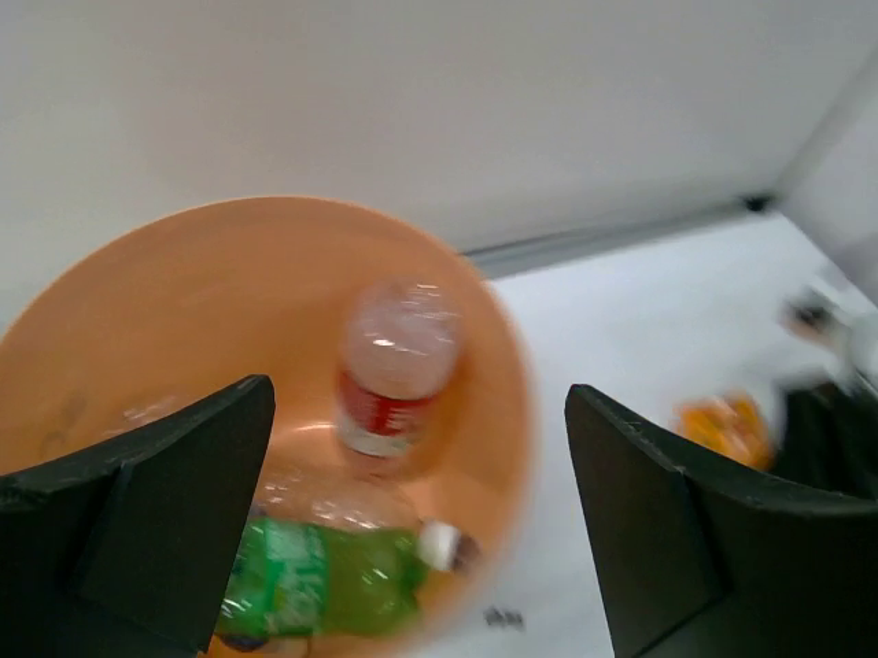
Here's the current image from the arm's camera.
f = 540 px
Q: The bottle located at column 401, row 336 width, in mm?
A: 56
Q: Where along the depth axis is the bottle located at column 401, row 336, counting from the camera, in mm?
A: 275
